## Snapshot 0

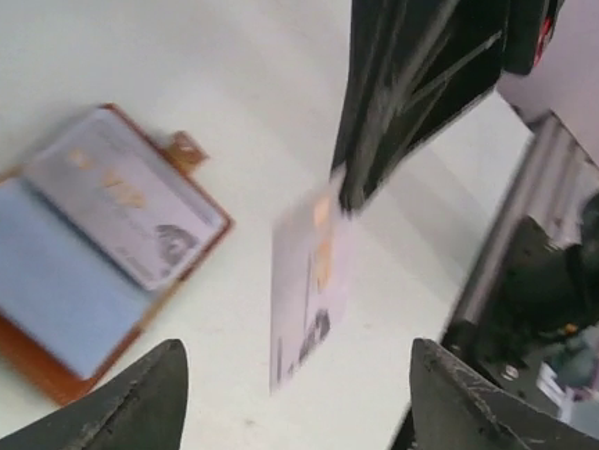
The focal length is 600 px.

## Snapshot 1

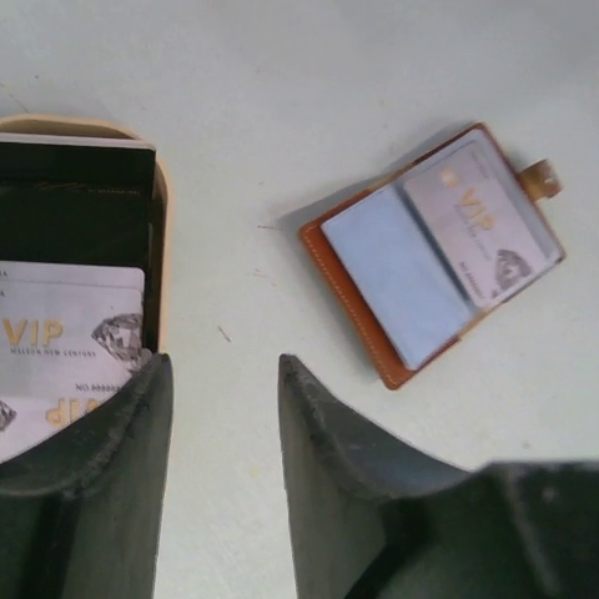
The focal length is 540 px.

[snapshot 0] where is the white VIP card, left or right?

Left.

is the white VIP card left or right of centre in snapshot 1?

Right.

